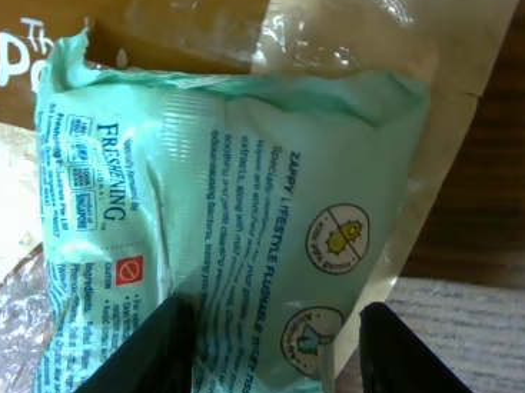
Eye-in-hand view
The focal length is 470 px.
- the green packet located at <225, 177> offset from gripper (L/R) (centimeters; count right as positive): -1
